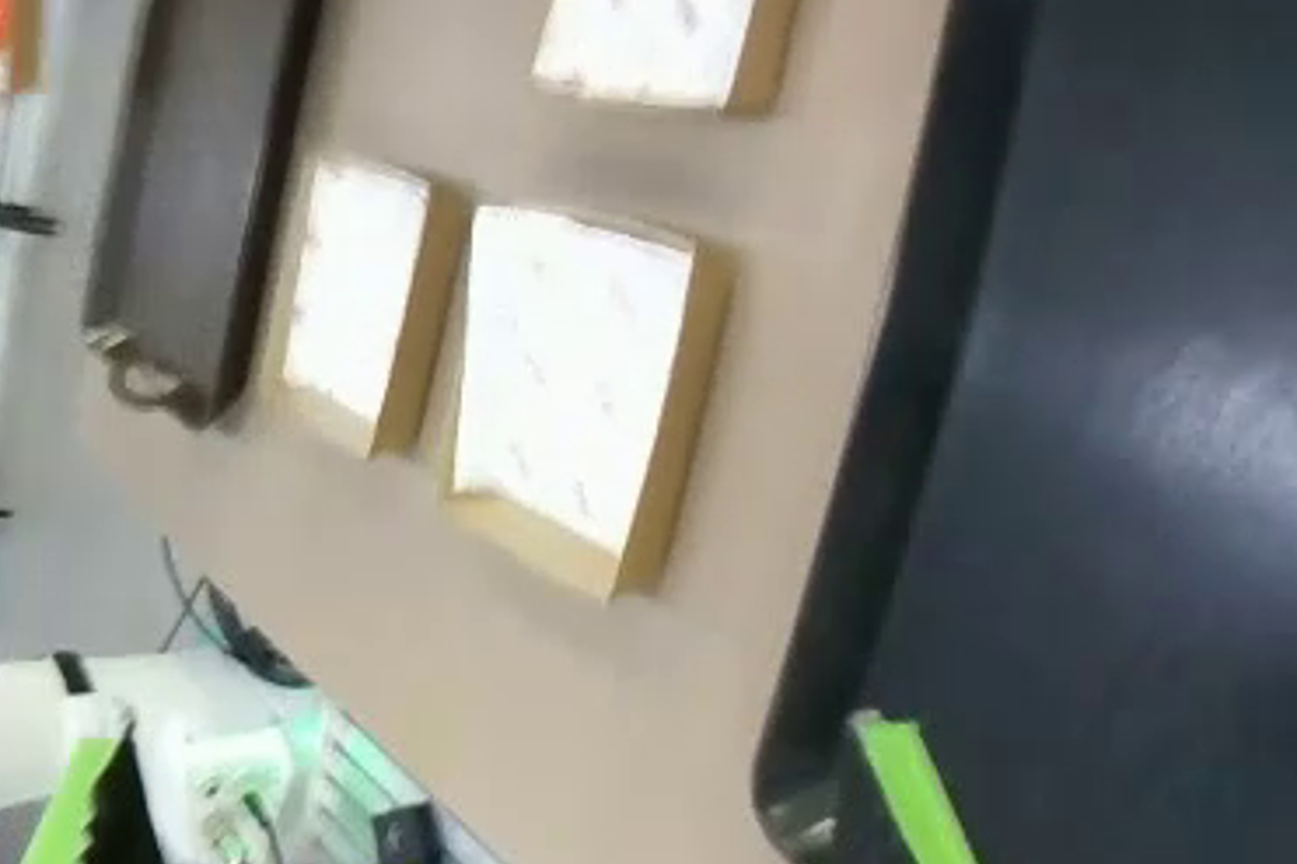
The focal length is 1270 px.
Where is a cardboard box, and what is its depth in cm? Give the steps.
Location: (386, 232)
Opposite edges: (331, 437), (396, 172)
Size in pixels = √((396 − 331)² + (437 − 172)²) = 273 px
True size ≈ 14.6 cm
Distance = focal length × true size / size in pixels = 1270 × 14.6 / 273 = 67.9 cm
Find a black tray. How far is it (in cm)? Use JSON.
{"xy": [1204, 533], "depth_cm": 32.1}
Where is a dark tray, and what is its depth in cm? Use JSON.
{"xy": [201, 162], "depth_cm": 87.7}
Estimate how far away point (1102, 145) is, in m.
0.354
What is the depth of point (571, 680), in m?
0.539
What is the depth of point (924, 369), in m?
0.394
